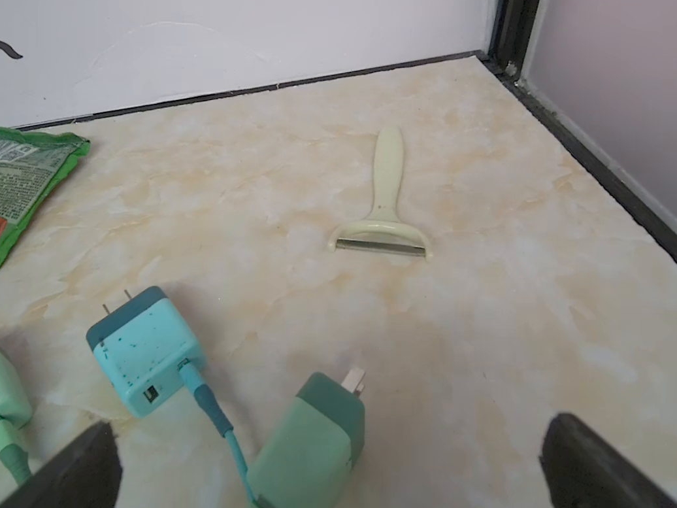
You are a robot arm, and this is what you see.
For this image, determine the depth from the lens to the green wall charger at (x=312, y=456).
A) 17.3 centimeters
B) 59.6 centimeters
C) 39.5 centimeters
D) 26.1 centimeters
A
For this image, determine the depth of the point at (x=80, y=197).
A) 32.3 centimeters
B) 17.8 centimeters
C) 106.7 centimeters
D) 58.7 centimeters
A
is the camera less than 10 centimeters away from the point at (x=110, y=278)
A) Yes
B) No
B
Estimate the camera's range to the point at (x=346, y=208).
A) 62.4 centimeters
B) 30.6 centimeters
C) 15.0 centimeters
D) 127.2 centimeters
B
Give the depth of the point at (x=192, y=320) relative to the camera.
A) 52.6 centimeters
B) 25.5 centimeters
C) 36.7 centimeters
B
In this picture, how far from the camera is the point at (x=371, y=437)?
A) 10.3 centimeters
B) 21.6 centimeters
B
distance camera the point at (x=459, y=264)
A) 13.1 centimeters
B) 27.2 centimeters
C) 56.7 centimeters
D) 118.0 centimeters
B
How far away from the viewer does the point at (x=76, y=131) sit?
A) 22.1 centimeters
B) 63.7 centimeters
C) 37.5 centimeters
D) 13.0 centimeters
C
